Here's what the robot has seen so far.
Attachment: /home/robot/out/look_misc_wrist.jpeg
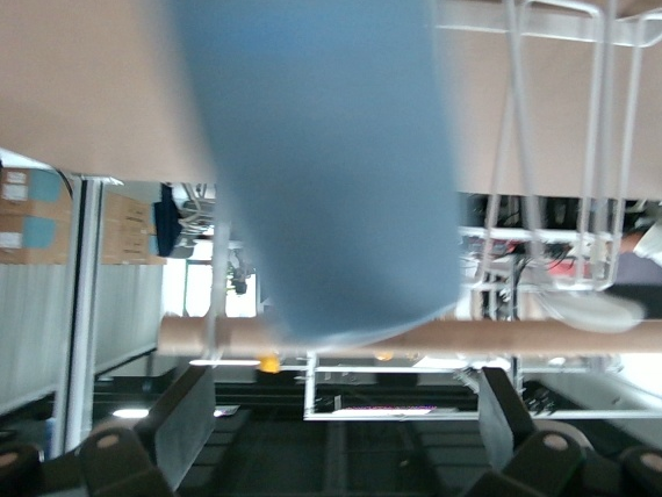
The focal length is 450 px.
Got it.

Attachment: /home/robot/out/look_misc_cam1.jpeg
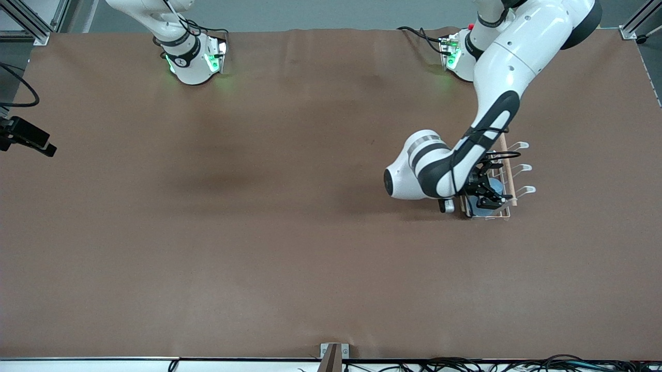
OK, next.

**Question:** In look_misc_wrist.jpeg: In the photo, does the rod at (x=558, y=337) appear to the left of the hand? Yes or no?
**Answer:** No

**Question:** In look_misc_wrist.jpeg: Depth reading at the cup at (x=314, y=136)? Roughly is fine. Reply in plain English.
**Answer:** Depth: 14 cm.

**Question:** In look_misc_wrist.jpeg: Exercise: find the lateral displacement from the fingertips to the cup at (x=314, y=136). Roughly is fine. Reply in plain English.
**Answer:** Something like 1 cm left.

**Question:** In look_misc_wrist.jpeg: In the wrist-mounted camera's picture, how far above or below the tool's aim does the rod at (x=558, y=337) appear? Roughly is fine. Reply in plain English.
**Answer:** The rod at (x=558, y=337) is 2 cm up.

